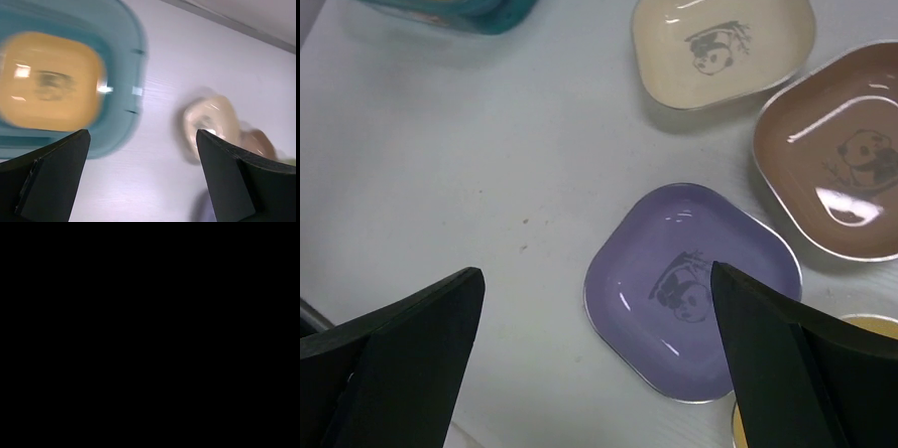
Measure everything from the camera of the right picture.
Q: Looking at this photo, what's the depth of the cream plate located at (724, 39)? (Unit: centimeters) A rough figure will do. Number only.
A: 36
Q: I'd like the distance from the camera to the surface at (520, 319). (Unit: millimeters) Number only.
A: 379
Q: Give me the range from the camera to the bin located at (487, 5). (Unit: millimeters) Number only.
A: 416
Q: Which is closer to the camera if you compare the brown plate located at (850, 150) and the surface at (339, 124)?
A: brown plate located at (850, 150)
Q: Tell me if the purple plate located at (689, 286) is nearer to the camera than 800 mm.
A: yes
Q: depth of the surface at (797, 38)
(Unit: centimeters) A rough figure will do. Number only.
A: 33
